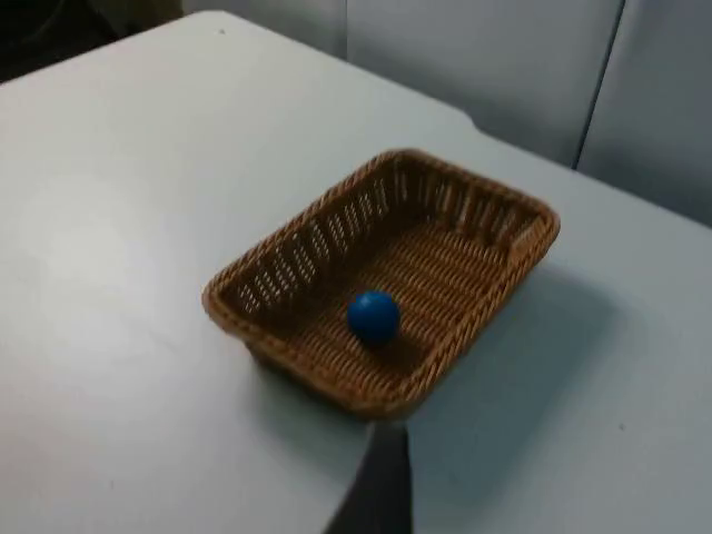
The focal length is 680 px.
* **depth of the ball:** 54 cm
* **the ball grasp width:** 4 cm
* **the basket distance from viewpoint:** 59 cm
